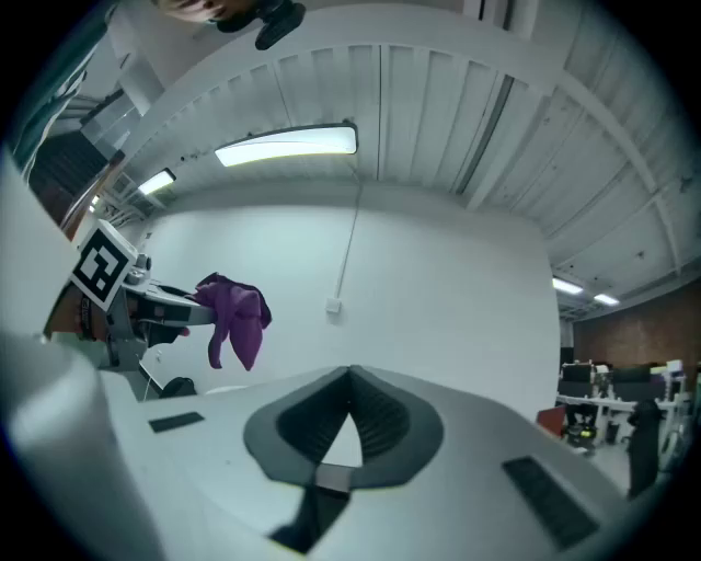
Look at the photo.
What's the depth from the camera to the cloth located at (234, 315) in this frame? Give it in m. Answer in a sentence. The distance from the camera to the cloth located at (234, 315) is 0.19 metres.
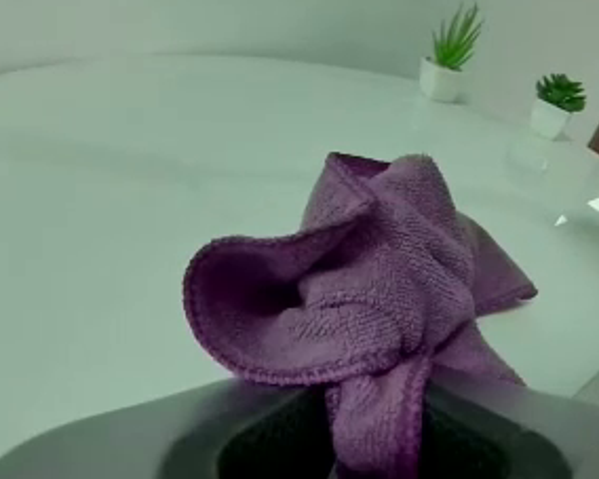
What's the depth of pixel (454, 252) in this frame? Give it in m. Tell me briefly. The distance from the camera to pixel (454, 252) is 0.11 metres.
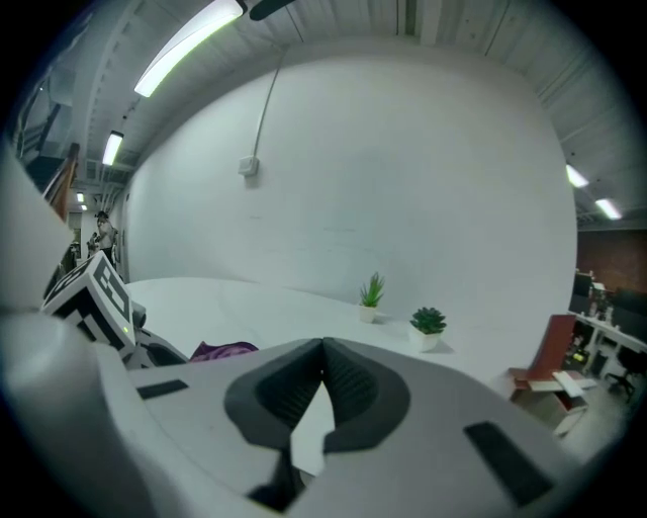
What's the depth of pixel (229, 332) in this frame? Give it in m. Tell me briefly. The distance from the camera to pixel (229, 332) is 0.30 metres.
